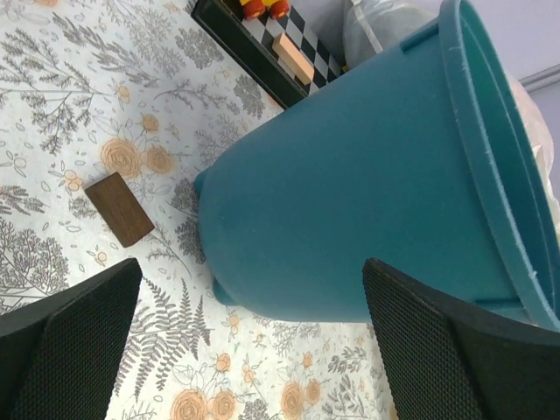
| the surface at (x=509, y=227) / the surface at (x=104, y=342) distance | 18.4 centimeters. |
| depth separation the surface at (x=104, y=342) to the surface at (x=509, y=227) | 7.8 centimeters. |
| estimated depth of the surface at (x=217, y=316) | 37.9 centimeters. |
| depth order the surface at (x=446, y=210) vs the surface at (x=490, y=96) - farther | The surface at (x=490, y=96). |
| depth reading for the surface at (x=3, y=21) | 28.6 centimeters. |
